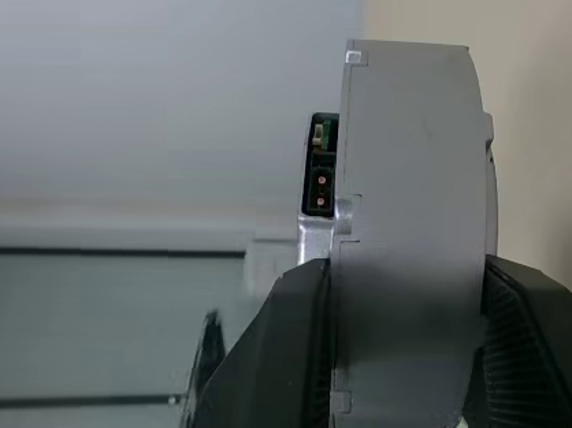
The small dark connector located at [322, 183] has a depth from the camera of 10.4 cm.
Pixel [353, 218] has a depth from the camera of 8.9 cm.
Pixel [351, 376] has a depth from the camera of 9.3 cm.
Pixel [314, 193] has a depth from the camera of 10.3 cm.
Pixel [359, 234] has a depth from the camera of 8.8 cm.
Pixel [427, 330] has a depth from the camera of 8.8 cm.
